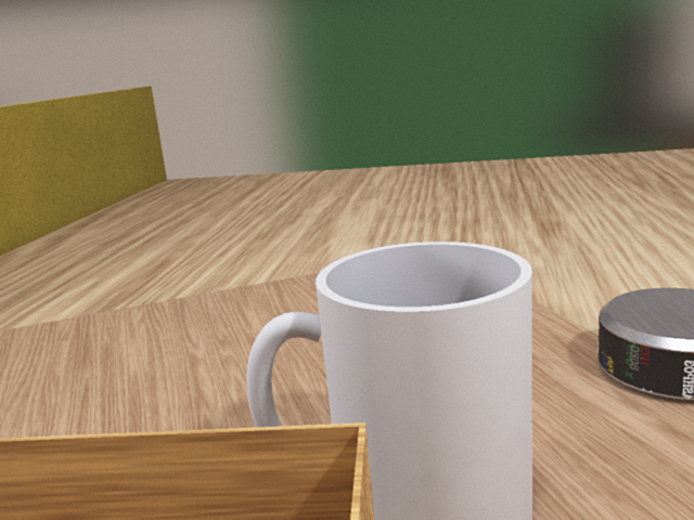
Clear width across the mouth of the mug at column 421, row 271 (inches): 2.9
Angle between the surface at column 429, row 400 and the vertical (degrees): 0
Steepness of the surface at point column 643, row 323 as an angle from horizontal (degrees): 0
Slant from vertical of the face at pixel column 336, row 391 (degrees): 1
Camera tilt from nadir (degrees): 73
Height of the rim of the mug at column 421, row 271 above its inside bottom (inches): 4.0
